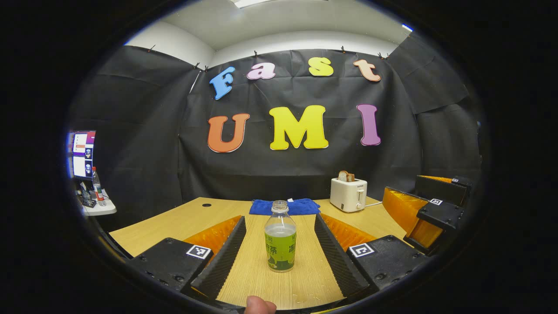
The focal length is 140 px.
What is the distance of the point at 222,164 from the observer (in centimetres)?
78.2

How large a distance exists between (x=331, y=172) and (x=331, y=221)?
0.655 metres

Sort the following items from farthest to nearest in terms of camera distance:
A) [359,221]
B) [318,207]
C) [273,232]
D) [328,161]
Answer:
[328,161]
[318,207]
[359,221]
[273,232]

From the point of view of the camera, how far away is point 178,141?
0.797 metres

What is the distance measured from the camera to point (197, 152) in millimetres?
799

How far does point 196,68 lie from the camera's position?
886 mm

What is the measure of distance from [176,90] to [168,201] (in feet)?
3.088

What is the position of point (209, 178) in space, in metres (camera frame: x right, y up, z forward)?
(-0.423, -0.129, 0.784)

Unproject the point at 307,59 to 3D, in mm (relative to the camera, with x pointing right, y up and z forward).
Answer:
(226, 863, 779)

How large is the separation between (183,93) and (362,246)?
1.320 meters

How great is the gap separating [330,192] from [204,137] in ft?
2.909

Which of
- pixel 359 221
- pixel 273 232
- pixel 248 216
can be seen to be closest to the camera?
pixel 273 232

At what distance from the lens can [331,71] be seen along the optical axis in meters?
0.758

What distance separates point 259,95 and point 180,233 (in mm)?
939

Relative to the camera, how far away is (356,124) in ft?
2.306

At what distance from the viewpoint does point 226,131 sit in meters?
0.819

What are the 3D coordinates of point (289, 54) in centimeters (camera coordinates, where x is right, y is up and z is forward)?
(8.9, 96.5, 81.2)

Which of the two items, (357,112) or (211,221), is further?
(357,112)

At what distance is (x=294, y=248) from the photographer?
0.673ft

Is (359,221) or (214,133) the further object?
(214,133)

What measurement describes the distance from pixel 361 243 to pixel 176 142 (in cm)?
107.5

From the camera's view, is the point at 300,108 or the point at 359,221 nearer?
the point at 359,221

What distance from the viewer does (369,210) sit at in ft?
1.635
